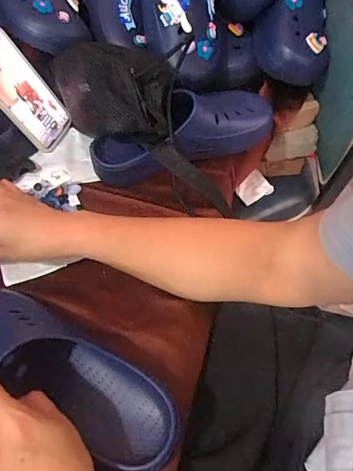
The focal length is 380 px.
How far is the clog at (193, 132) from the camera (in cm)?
51.6
